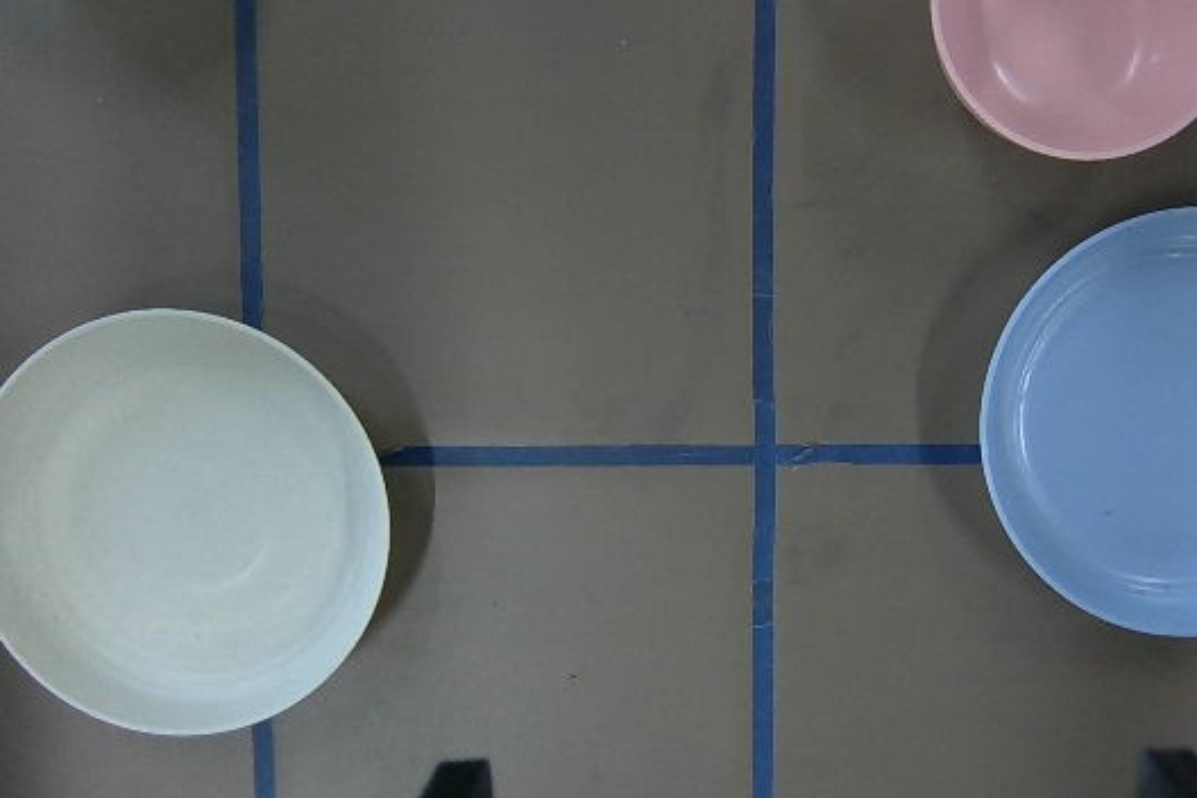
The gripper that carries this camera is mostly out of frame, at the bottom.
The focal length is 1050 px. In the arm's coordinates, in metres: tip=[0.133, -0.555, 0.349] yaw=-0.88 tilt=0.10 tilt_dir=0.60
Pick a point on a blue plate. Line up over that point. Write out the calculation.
Blue plate: at (1195, 420)
Spot straight below the gripper: (751, 508)
Gap right in the picture ≈ 0.216 m
Gap up in the picture ≈ 0.038 m
Picture right, in the arm's axes = (cos(yaw), sin(yaw)) = (cos(-0.88), sin(-0.88)) = (0.637, -0.771)
Picture up, in the arm's axes = (-sin(yaw), cos(yaw)) = (0.771, 0.637)
Move = gap right * picture right + gap up * picture up = 0.216 * (0.637, -0.771) + 0.038 * (0.771, 0.637) = (0.167, -0.142) m
Target = tip + move = (0.133, -0.555) + (0.167, -0.142) = (0.300, -0.697) m
Length of the move = sqrt(0.167^2 + (-0.142)^2) = 0.219 m
Lined up before moving (within 0.02 m)? 0.219 >= 0.02, so no
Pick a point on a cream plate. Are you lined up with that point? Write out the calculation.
Cream plate: at (189, 518)
Spot straight below the gripper: (751, 508)
Gap right in the picture ≈ -0.272 m
Gap up in the picture ≈ 0.003 m
Picture right, in the arm's axes = (cos(yaw), sin(yaw)) = (cos(-0.88), sin(-0.88)) = (0.637, -0.771)
Picture up, in the arm's axes = (-sin(yaw), cos(yaw)) = (0.771, 0.637)
Move = gap right * picture right + gap up * picture up = -0.272 * (0.637, -0.771) + 0.003 * (0.771, 0.637) = (-0.171, 0.212) m
Target = tip + move = (0.133, -0.555) + (-0.171, 0.212) = (-0.038, -0.343) m
Length of the move = sqrt((-0.171)^2 + 0.212^2) = 0.272 m
Lined up (within 0.02 m)? 0.272 >= 0.02, so no
